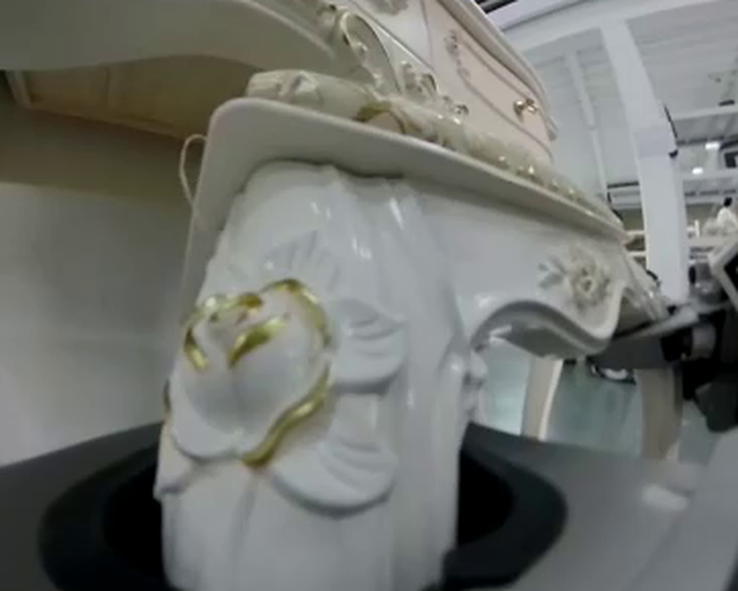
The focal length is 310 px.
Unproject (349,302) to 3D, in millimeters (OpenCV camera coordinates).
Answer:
(-5, 2, 88)

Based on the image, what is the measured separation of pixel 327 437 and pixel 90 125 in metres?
0.440

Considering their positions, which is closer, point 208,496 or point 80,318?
point 208,496

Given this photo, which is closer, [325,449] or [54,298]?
[325,449]

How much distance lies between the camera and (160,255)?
0.348 metres

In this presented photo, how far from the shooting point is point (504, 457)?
93 mm

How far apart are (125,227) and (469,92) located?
1.407 ft

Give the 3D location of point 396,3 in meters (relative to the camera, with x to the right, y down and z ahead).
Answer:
(0.032, -0.214, 0.173)

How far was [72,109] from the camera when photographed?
0.202m

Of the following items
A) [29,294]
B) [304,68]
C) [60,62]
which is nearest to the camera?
[60,62]

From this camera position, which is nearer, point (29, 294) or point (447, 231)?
point (447, 231)

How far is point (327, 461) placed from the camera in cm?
7.5

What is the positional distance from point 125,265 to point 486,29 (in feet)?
1.778

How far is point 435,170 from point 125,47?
13.2 centimetres

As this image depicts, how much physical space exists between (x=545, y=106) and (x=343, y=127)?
0.509 meters

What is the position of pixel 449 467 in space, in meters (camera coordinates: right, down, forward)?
(0.025, 0.051, 0.089)

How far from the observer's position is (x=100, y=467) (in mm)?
64

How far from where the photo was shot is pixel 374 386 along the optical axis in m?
0.082

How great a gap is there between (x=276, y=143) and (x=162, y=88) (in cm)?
26.1

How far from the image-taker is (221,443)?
0.072m

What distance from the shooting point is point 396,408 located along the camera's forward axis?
0.277ft

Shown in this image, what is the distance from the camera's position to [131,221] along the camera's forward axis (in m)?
0.309

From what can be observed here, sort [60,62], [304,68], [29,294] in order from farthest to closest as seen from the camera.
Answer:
[29,294]
[304,68]
[60,62]
